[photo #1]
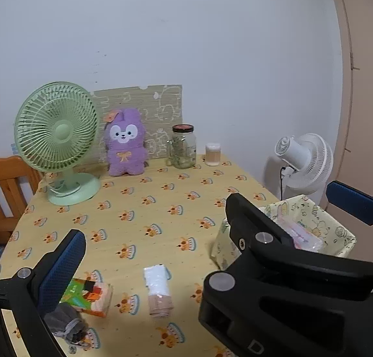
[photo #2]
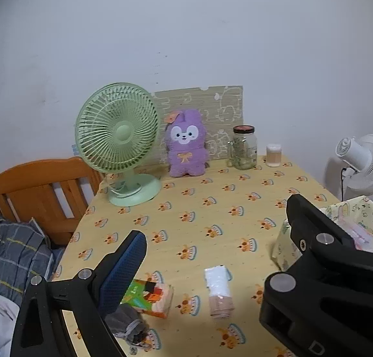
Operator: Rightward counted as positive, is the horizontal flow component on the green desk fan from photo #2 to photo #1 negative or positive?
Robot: negative
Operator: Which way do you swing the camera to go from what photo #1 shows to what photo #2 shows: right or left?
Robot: left
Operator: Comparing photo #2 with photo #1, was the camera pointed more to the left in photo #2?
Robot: yes
